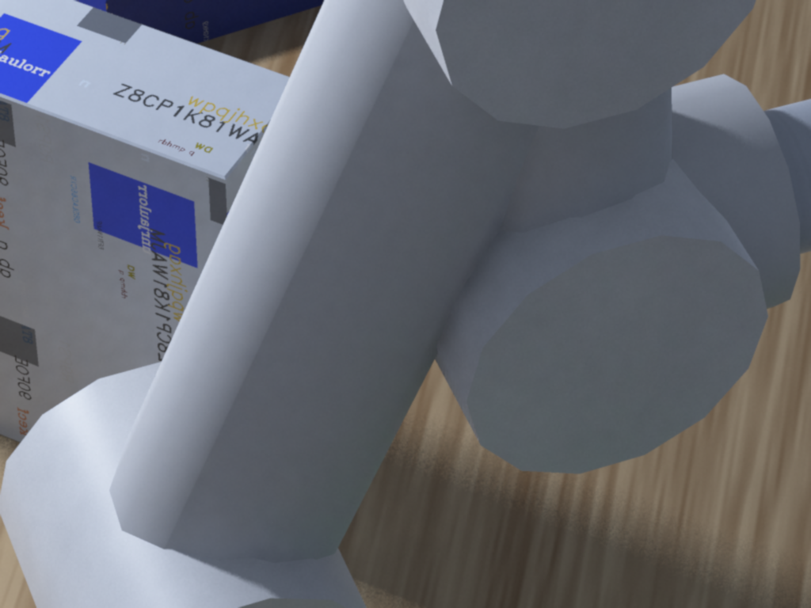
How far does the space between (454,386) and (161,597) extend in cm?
11.6

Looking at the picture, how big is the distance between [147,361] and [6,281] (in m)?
0.06

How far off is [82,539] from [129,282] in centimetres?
13.9

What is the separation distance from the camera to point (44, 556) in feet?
3.62

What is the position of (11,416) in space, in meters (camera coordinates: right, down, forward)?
(-0.153, 0.044, 1.293)

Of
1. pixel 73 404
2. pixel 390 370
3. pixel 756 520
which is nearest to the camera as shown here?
pixel 390 370

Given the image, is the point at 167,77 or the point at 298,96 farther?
the point at 167,77

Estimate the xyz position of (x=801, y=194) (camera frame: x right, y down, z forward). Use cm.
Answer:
(12.8, -3.5, 107.2)

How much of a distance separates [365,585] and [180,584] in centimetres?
20.1

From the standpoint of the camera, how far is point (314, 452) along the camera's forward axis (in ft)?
3.42

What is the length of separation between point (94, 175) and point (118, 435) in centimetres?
11.1

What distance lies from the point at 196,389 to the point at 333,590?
84mm

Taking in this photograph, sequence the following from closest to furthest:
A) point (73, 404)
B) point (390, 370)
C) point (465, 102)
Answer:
point (465, 102), point (390, 370), point (73, 404)

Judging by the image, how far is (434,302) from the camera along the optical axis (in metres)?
1.02

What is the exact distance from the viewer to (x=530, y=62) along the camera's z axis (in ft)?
3.06

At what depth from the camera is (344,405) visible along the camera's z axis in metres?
1.03

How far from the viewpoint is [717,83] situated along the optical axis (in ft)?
3.54

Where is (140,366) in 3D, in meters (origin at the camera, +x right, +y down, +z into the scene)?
(-0.098, 0.023, 1.231)

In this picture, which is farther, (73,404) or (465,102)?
(73,404)

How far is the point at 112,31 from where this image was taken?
1.19 metres

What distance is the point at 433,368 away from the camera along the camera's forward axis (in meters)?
1.33

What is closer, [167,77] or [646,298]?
[646,298]

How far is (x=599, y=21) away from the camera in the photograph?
0.93m
